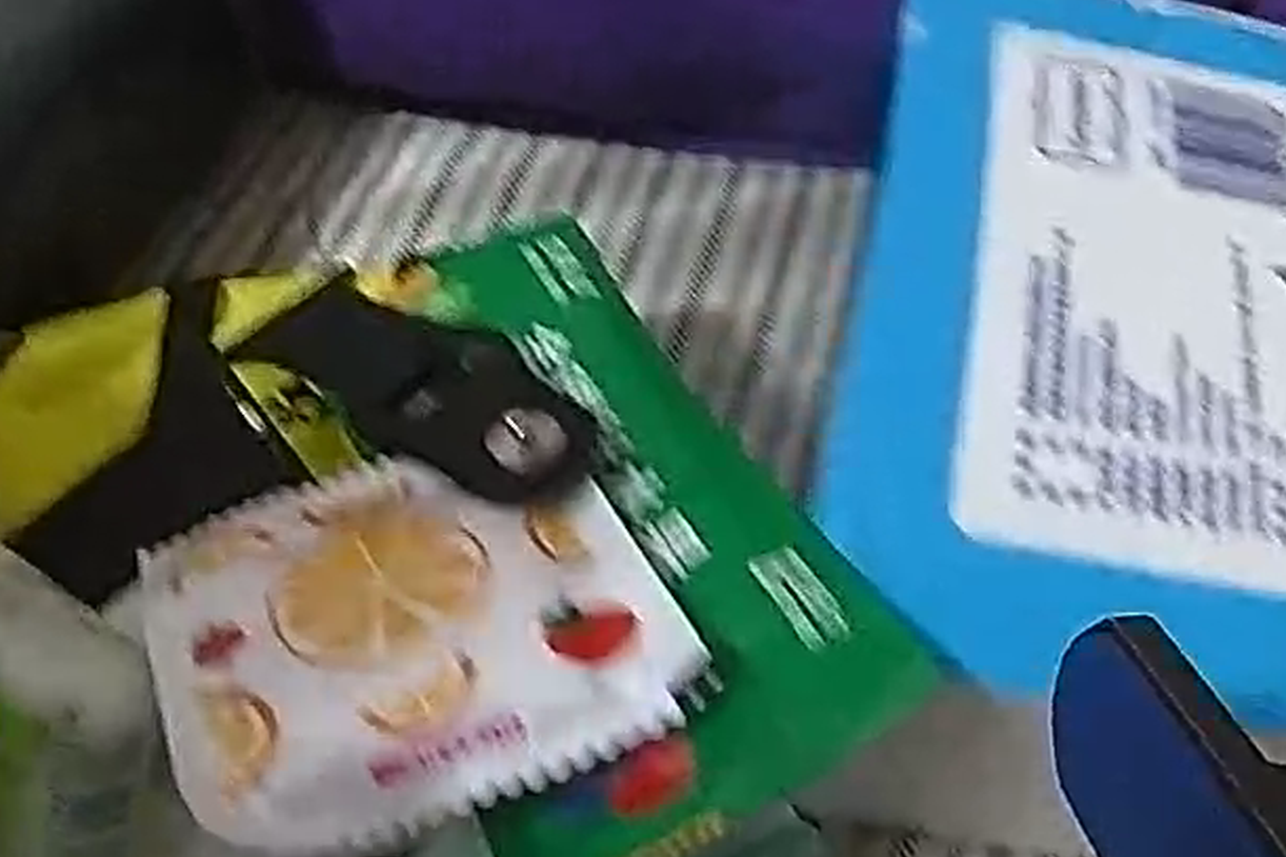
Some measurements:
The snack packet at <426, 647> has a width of 6.5cm.
